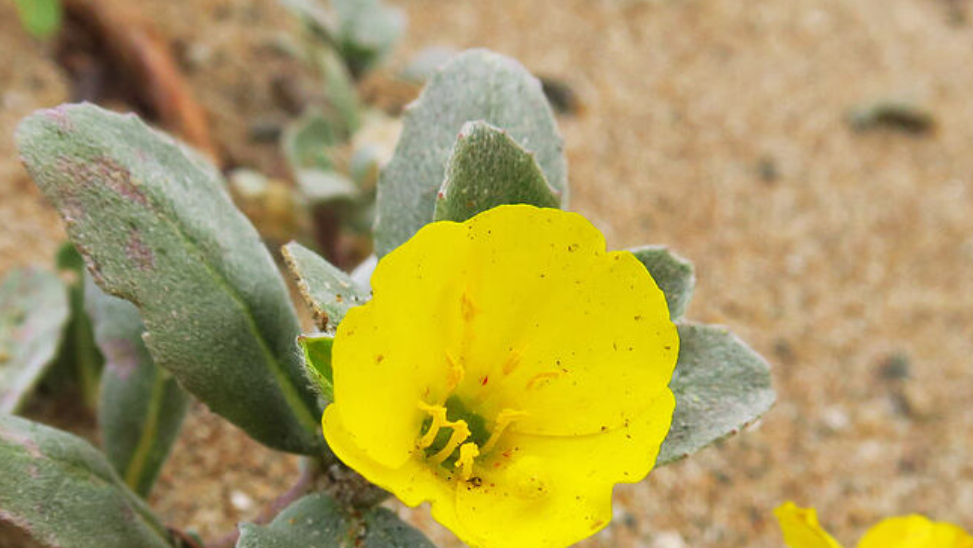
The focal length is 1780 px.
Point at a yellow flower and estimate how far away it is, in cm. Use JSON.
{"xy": [507, 380], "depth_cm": 12.9}
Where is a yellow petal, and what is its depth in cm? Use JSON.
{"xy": [399, 345], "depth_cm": 12.3}
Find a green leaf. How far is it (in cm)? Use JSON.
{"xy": [178, 264], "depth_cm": 13.1}
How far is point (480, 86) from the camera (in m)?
0.141
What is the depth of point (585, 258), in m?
0.125
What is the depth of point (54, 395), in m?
0.182
